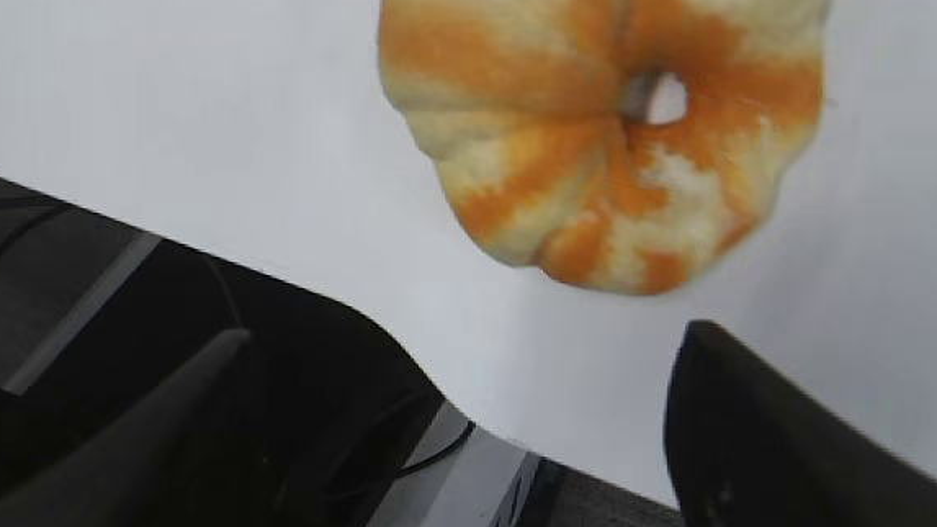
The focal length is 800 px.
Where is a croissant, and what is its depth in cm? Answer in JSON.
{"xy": [594, 59], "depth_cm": 15.8}
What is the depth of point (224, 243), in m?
0.235
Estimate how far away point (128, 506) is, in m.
0.077
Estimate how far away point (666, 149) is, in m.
0.184
